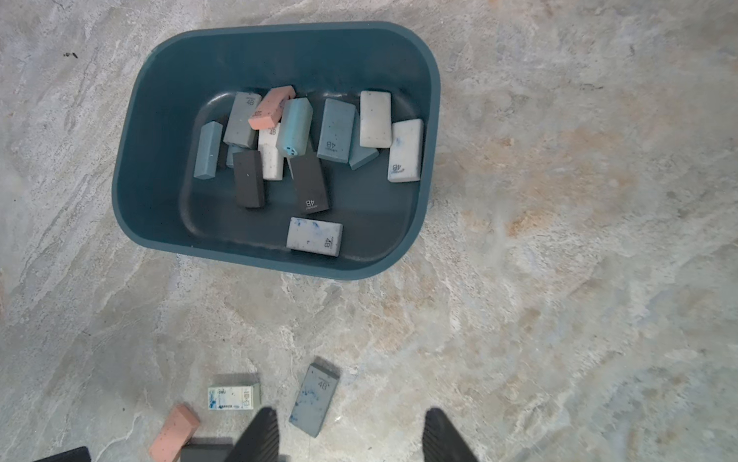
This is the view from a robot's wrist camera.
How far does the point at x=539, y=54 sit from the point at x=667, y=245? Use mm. 157 mm
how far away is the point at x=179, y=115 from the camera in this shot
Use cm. 29.9 cm
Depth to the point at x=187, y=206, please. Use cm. 30.6 cm
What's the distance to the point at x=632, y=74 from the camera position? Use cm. 25.4 cm
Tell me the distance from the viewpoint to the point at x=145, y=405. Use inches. 11.4 in
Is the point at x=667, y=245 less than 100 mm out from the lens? no
